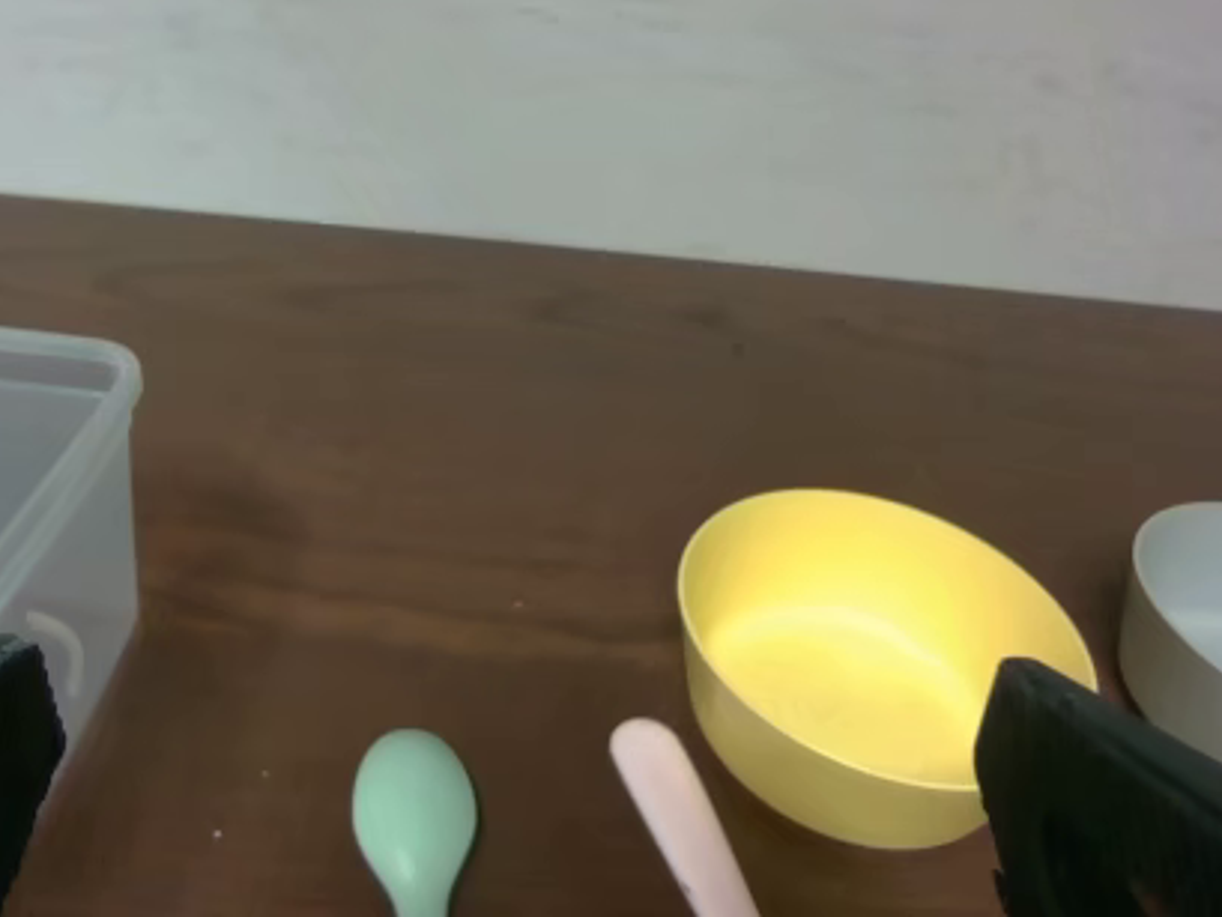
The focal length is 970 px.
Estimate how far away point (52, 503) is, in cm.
22.9
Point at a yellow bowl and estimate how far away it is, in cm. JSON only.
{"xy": [858, 613], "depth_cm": 34.5}
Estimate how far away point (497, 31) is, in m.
0.538
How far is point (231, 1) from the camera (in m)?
0.538
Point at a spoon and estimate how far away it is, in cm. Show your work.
Position in the image: (413, 802)
Endpoints: (354, 822), (476, 822)
Size in pixels = 476 - 354 = 122 px
Actual size ≈ 3.3 cm
Distance = focal length × actual size / size in pixels = 970 × 3.3 / 122 = 26.2 cm
